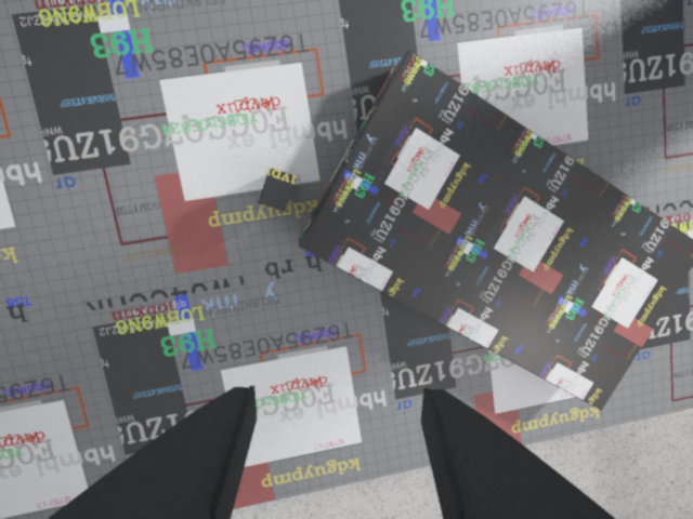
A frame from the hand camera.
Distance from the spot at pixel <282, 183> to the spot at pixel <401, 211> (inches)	3.1
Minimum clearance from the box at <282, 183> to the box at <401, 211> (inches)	0.7
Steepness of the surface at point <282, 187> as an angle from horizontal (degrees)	0
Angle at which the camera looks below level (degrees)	79
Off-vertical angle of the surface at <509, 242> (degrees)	90
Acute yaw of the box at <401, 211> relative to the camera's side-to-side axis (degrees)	30
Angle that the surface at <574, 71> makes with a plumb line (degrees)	90
